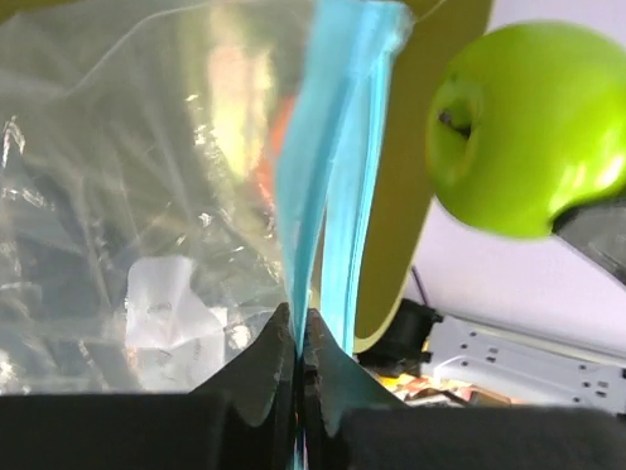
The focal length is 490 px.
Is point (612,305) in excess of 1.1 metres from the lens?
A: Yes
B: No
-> B
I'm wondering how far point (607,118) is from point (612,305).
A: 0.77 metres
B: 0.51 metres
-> A
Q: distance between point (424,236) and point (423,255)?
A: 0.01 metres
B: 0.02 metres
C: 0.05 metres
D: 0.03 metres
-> C
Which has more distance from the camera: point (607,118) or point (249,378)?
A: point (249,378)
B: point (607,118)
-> B
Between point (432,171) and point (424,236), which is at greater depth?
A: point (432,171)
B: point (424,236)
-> B
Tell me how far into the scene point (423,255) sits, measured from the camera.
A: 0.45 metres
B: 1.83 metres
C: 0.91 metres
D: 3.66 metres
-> C
